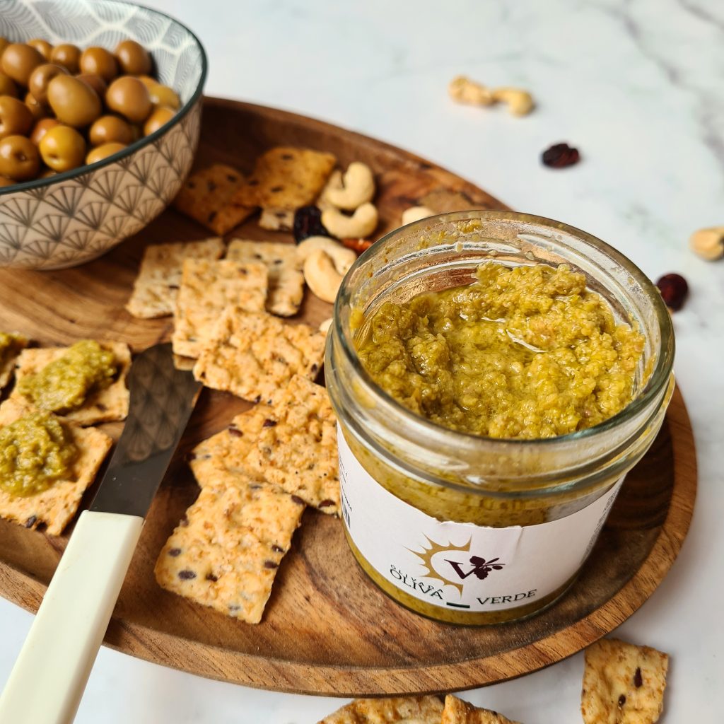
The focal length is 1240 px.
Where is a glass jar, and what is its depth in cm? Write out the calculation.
Location: (473, 483)
Opposite edges: (455, 622), (513, 213)
Span in pixels = sqrt((513 - 455)**2 + (622 - 213)**2) = 413 px
Real span ~ 9.0 cm
Depth = focal length * real span / span in pixels = 1240 * 9.0 / 413 = 27.0 cm
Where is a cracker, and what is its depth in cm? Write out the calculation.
Location: (284, 445)
Opposite edges: (205, 440), (336, 460)
Span in pixels = sqrt((336 - 205)**2 + (460 - 440)**2) = 133 px
Real span ~ 3.5 cm
Depth = focal length * real span / span in pixels = 1240 * 3.5 / 133 = 32.6 cm
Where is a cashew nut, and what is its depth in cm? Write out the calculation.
Location: (329, 249)
Opposite edges: (300, 242), (354, 261)
Span in pixels = sqrt((354 - 300)**2 + (261 - 242)**2) = 57 px
Real span ~ 1.7 cm
Depth = focal length * real span / span in pixels = 1240 * 1.7 / 57 = 37.0 cm
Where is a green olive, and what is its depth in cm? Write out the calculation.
Location: (73, 101)
Opposite edges: (51, 81), (95, 119)
Span in pixels = sqrt((95 - 51)**2 + (119 - 81)**2) = 58 px
Real span ~ 1.7 cm
Depth = focal length * real span / span in pixels = 1240 * 1.7 / 58 = 36.3 cm
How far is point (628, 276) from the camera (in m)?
0.275
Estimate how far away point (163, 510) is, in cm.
31.7
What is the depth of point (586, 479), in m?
0.258
